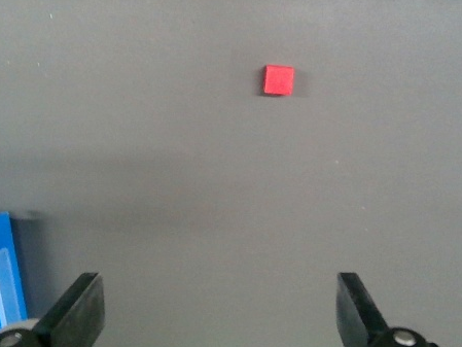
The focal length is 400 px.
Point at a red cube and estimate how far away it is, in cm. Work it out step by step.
Location: (278, 83)
Edge pixels: (277, 95), (280, 66)
Size in the image = √((280 - 277)² + (95 - 66)²) = 29 px
Actual size ≈ 3.9 cm
Distance from the camera = focal length × actual size / size in the image = 400 × 3.9 / 29 = 53.8 cm
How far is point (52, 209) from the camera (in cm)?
62.0
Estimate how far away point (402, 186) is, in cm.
60.8
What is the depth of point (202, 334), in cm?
67.4
